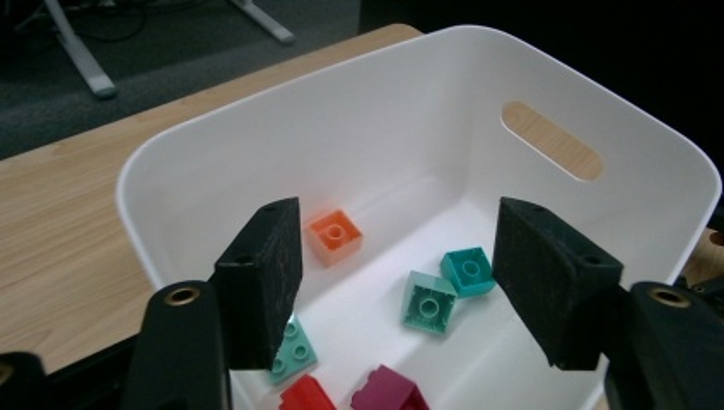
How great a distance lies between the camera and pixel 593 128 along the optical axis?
240 millimetres

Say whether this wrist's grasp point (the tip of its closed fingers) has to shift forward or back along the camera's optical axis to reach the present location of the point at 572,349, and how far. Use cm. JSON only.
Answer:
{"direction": "back", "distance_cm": 4.0}

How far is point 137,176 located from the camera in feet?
0.486

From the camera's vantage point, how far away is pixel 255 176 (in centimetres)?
21.2

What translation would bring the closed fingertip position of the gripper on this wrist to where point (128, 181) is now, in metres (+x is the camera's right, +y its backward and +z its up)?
(-0.100, -0.028, 0.017)

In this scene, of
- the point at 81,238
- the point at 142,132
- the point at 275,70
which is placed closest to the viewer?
the point at 81,238

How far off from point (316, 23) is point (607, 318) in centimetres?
198.1

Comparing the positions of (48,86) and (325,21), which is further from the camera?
(325,21)

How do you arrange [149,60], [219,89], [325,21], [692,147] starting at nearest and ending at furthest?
[692,147] → [219,89] → [149,60] → [325,21]

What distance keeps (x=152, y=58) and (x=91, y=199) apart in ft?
4.686

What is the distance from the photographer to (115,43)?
1492 mm

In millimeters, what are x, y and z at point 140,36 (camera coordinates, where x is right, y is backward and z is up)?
(-931, -1542, 709)

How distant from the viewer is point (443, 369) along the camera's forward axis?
0.251 m

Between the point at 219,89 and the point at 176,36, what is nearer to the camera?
the point at 219,89

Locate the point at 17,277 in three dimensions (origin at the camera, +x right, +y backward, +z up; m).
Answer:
(-0.241, -0.258, -0.050)

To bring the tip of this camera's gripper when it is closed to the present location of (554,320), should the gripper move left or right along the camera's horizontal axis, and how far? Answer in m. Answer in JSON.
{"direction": "right", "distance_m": 0.030}

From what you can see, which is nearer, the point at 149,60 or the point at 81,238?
the point at 81,238

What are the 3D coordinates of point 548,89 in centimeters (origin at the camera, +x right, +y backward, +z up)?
(12.6, -25.0, 7.9)

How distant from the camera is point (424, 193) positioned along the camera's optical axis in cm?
34.3

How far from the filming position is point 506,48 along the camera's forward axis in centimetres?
25.5

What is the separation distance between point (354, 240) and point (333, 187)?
0.042 m

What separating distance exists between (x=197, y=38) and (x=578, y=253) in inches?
72.49

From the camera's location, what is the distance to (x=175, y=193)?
17.4cm

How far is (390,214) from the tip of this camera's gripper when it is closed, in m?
0.212

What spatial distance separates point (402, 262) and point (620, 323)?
0.234 metres

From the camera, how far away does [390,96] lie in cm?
25.2

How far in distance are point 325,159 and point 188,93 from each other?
1335 millimetres
